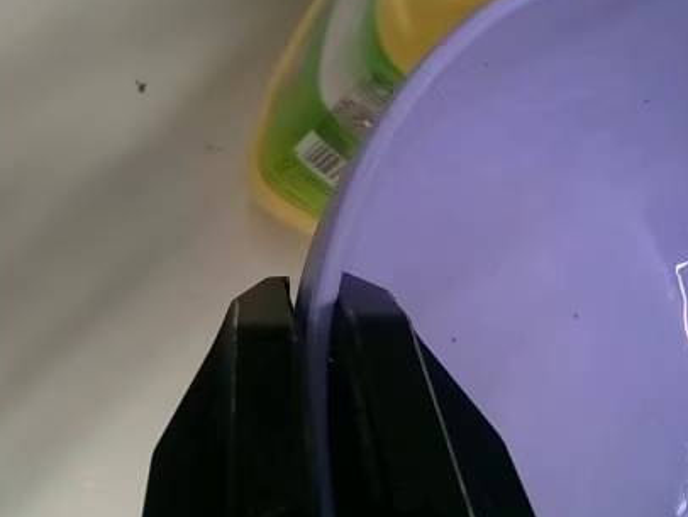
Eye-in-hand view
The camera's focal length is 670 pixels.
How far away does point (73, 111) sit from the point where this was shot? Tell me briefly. Somewhere near 24.5 cm.
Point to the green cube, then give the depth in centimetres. This image doesn't seem to have a green cube in it.
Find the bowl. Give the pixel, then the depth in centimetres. (683, 339), 15.6 cm
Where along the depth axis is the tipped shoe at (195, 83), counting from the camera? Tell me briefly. I can't find the tipped shoe in this picture.
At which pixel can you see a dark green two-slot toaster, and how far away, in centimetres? I'd need a view that shows the dark green two-slot toaster, and this one doesn't.
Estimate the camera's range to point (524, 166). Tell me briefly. Depth: 13.3 cm.
